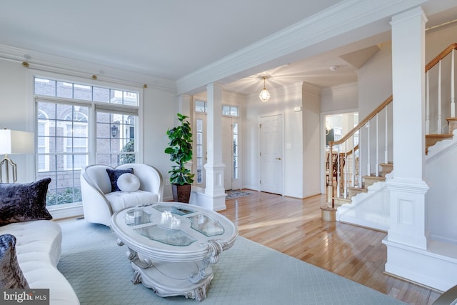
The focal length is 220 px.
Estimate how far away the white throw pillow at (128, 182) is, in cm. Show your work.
Endpoints: (116, 183), (140, 183)
True span ≈ 37.8 cm
Span in the image = 140 - 116 = 24 px
Depth = focal length × true span / span in the image = 220 × 37.8 / 24 = 346.5 cm
